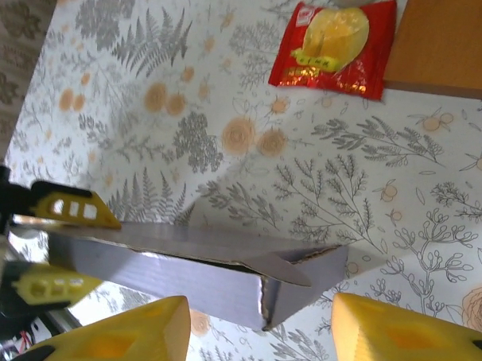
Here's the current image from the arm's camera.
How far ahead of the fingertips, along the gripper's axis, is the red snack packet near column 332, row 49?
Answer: The red snack packet near column 332, row 49 is 22.8 cm ahead.
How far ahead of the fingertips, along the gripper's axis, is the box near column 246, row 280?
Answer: The box near column 246, row 280 is 4.3 cm ahead.
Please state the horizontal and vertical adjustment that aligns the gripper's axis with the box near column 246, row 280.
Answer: The in-plane displacement from the gripper axis to the box near column 246, row 280 amounts to 0.5 cm left and 2.7 cm down.
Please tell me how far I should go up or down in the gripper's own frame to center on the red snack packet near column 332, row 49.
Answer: You'd move 6.9 cm up.
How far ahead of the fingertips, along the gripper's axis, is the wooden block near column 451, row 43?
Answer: The wooden block near column 451, row 43 is 17.9 cm ahead.
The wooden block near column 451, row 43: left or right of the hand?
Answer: Confirmed: right.
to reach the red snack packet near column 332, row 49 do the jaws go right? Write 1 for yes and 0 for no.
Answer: 1
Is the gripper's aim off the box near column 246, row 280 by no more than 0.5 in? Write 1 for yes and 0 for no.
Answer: 0
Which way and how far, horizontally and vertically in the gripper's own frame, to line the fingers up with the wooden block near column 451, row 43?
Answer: Move the gripper 14.3 cm right and 7.4 cm up.
